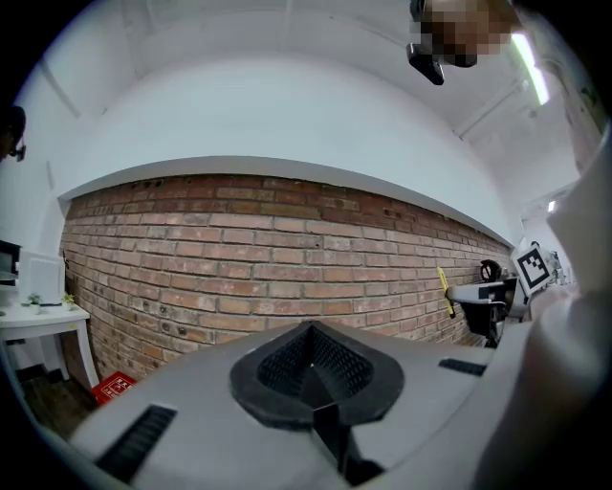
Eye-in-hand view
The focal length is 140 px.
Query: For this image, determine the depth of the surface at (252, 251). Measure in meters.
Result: Roughly 0.476 meters
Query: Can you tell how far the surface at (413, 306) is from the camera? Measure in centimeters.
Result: Roughly 55.0 centimeters
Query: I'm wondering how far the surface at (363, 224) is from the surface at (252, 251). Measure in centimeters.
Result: Roughly 45.2 centimeters
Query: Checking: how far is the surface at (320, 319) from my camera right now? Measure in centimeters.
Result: Roughly 46.9 centimeters
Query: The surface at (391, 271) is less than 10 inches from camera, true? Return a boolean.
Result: False
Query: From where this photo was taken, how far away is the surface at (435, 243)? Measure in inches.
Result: Roughly 26.1 inches
